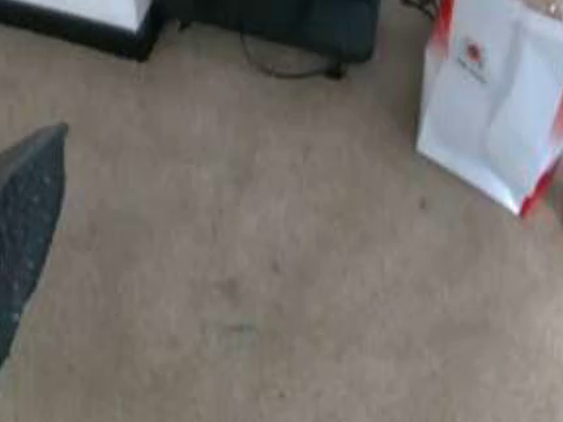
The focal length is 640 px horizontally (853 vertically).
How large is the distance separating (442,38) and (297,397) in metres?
0.489

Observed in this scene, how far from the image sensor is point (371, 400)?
3.015 feet

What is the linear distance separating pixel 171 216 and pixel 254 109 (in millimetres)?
235

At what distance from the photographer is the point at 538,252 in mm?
1066

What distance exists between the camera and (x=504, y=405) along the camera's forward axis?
3.057 feet

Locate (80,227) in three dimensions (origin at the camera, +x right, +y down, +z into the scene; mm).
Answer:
(-323, 20, 1018)

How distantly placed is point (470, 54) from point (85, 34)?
2.348 feet

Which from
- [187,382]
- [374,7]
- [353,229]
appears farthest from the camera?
[374,7]

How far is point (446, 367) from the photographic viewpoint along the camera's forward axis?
0.951 m

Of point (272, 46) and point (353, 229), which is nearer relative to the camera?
point (353, 229)

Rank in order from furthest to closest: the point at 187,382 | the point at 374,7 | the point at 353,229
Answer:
the point at 374,7, the point at 353,229, the point at 187,382

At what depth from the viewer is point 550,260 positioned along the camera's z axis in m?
1.059

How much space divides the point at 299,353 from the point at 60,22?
677 millimetres

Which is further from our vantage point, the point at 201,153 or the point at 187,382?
the point at 201,153

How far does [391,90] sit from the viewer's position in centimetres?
122.3

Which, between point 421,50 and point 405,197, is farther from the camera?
point 421,50

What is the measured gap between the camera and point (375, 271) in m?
1.025

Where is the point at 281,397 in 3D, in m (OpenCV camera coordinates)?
(0.000, 0.194, 0.910)

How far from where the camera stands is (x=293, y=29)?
1.217 m

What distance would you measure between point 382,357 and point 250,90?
0.460m

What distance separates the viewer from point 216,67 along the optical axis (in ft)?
4.007

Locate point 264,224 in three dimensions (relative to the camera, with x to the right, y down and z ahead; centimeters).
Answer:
(-2.8, 1.6, 105.1)

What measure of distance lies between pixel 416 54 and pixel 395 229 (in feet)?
1.135
